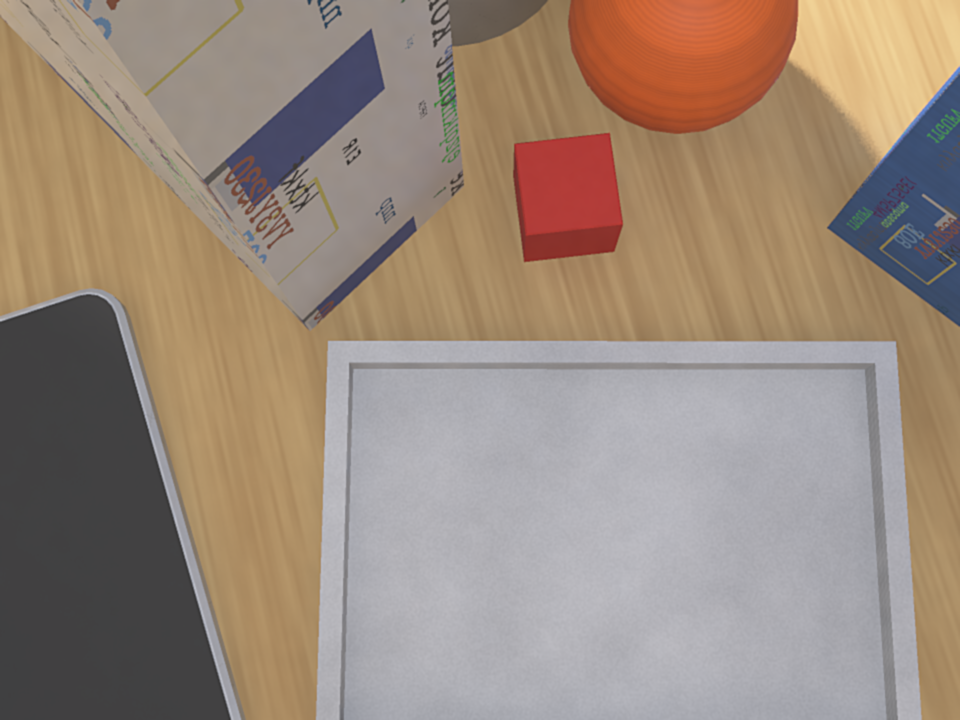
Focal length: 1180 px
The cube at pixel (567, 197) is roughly 27 mm across.
